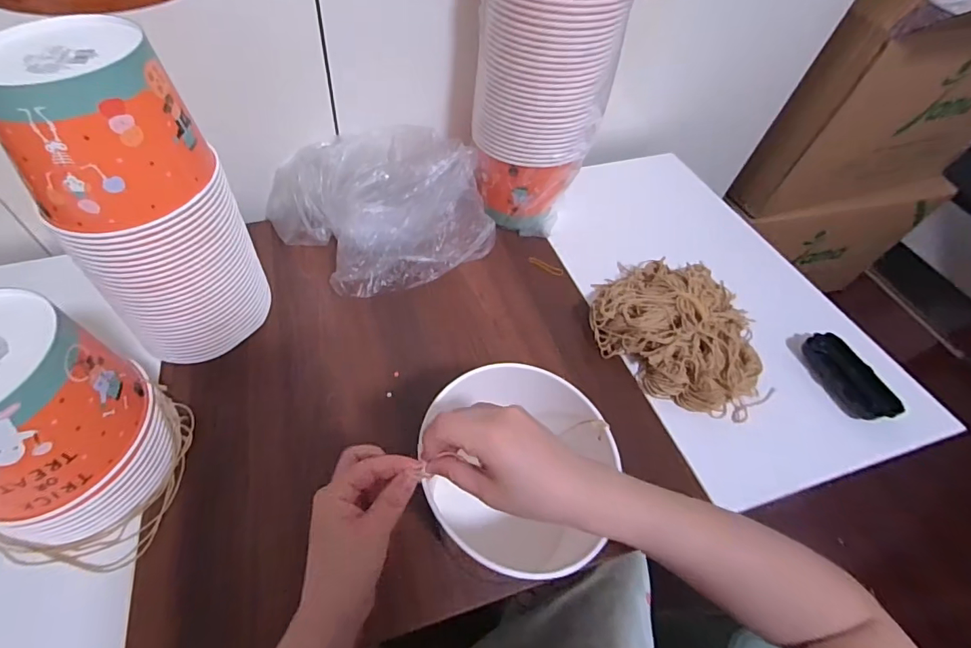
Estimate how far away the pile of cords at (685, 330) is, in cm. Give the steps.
Opposite edges: (592, 333), (751, 333)
Physical size ≈ 19.9 cm
Size in pixels = 751 - 592 = 159 px
Focal length ≈ 470 px
Depth = focal length × physical size / size in pixels = 470 × 19.9 / 159 = 58.8 cm
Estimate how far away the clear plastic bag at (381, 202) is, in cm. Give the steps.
Opposite edges: (267, 216), (489, 216)
Physical size ≈ 32.3 cm
Size in pixels = 489 - 267 = 222 px
Depth = focal length × physical size / size in pixels = 470 × 32.3 / 222 = 68.4 cm
